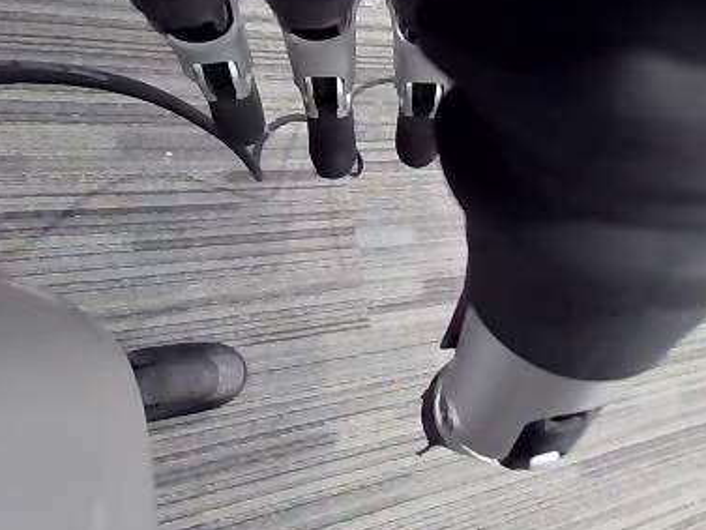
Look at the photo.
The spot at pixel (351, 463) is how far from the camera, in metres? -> 0.643 m
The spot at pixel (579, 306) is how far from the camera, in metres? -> 0.089 m
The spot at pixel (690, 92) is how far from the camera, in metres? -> 0.058 m
